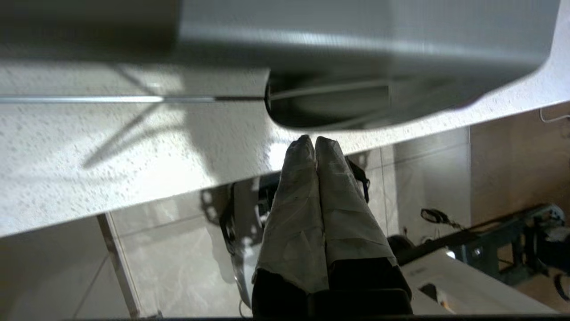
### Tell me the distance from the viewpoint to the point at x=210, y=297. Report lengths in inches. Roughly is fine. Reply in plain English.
Around 51 in.

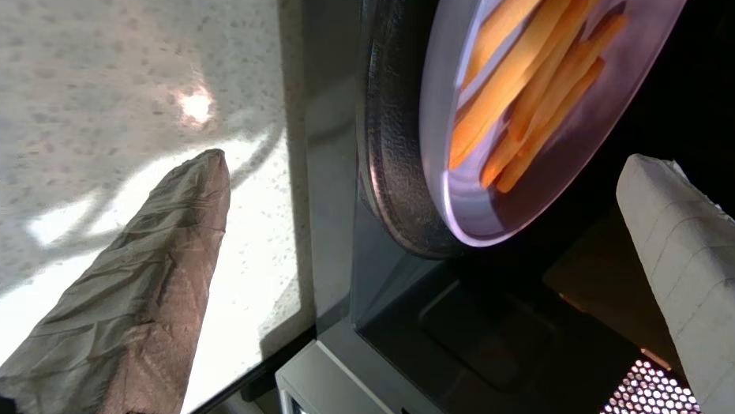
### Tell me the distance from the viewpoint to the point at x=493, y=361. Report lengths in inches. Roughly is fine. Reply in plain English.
Around 10 in.

